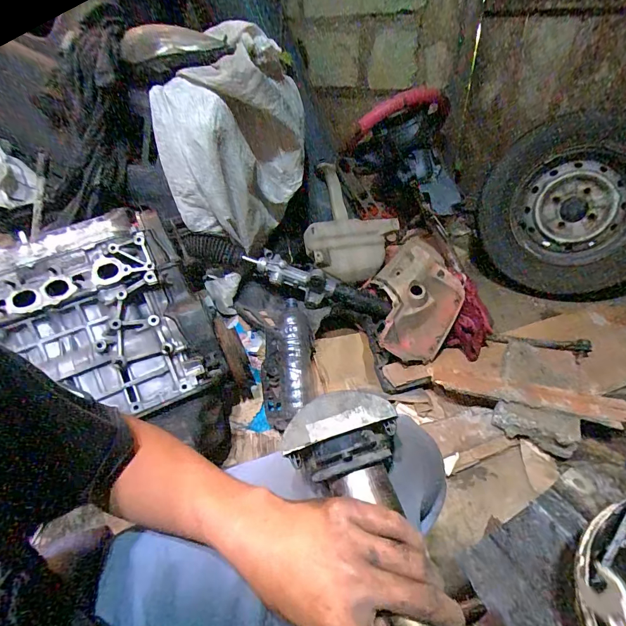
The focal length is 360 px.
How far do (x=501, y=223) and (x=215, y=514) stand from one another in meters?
1.287

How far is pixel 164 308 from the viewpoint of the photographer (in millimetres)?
746

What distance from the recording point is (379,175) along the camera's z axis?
1.194m

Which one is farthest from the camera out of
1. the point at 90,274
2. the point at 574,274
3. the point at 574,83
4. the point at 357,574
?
the point at 574,274

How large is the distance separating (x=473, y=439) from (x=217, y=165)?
0.870m

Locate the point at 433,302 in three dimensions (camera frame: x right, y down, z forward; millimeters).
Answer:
(341, -30, 1029)

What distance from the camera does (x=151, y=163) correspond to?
91.7cm

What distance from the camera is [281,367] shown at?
939 mm

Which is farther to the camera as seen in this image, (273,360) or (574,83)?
(574,83)

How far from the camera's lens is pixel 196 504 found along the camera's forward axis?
0.994 ft

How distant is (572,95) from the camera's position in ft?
3.487

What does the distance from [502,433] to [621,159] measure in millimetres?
909

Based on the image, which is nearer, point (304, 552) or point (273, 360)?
point (304, 552)

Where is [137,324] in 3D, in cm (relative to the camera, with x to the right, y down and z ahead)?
(-34.7, 2.3, 72.1)

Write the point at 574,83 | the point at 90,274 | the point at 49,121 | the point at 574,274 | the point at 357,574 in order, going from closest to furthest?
the point at 357,574, the point at 90,274, the point at 49,121, the point at 574,83, the point at 574,274

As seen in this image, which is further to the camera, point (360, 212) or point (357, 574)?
point (360, 212)

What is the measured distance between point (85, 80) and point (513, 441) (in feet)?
4.125

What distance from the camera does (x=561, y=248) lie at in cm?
119.9

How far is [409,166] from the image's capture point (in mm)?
1166

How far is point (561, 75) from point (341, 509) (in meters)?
1.331

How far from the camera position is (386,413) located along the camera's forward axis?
0.913 feet

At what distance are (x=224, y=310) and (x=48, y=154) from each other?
0.615 m

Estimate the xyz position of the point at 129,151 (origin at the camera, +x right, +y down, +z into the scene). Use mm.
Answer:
(-463, -408, 918)
